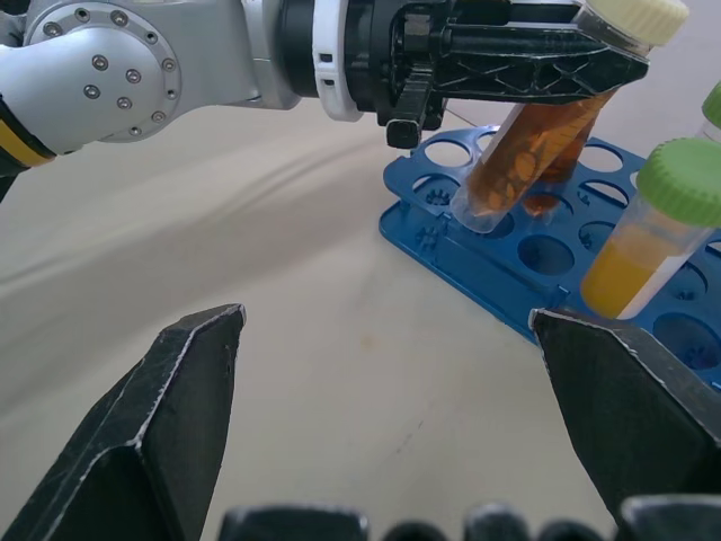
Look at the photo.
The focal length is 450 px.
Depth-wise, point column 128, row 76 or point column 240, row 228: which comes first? point column 128, row 76
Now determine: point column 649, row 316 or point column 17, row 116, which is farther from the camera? point column 649, row 316
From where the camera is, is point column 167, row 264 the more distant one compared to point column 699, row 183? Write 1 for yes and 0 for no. 1
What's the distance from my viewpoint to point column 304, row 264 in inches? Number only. 11.1
